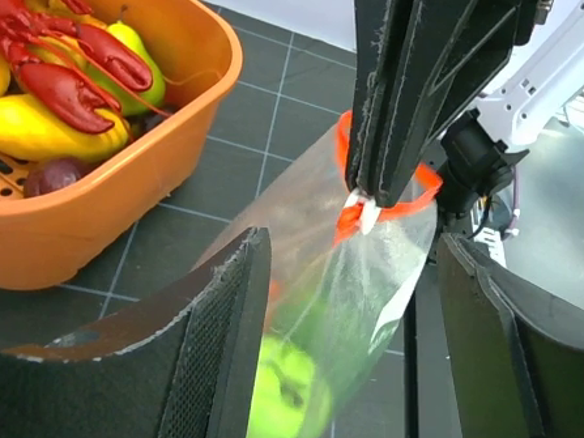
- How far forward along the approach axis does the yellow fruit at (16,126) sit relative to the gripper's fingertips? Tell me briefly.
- About 9.1 inches along the axis.
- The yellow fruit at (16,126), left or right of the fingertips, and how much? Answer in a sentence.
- I'd say 11.5 inches left.
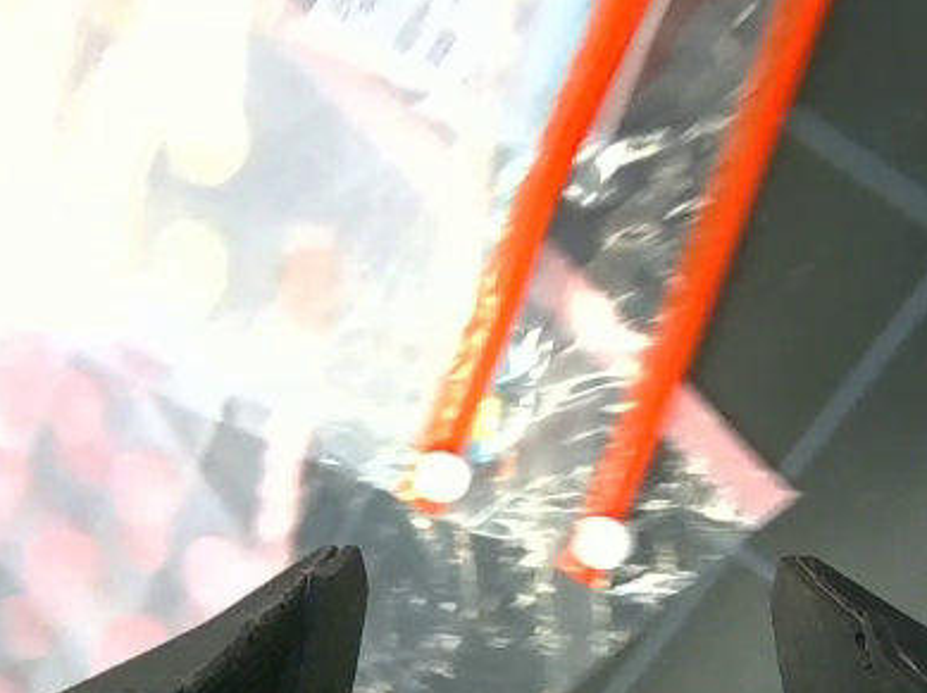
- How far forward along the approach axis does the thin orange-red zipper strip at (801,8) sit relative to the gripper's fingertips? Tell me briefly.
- About 6.3 inches along the axis.
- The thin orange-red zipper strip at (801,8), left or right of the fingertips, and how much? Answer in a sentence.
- I'd say 2.3 inches right.
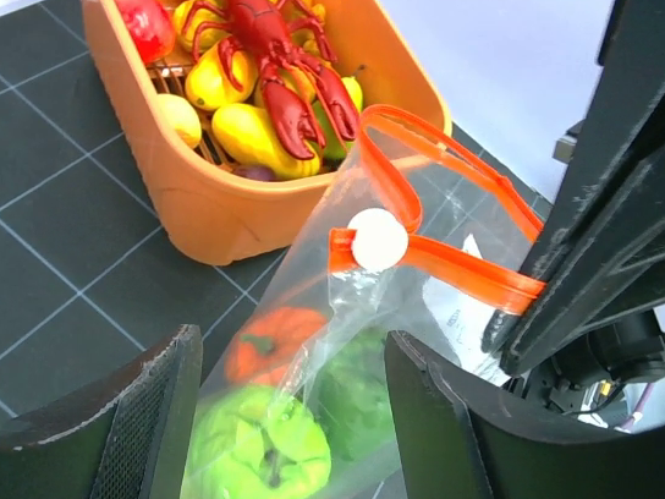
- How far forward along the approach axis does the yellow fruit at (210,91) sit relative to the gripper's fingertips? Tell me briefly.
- About 15.1 inches along the axis.
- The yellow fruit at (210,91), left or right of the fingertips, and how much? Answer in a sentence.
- I'd say 3.5 inches left.
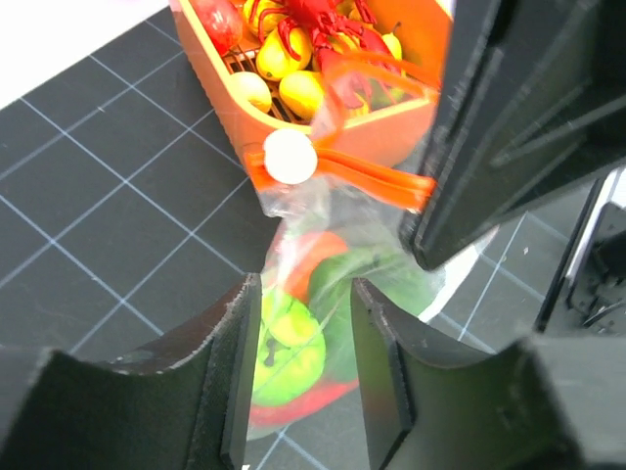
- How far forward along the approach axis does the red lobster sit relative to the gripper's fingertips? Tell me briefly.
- About 16.5 inches along the axis.
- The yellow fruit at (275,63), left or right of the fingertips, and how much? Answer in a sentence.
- I'd say 1.7 inches left.
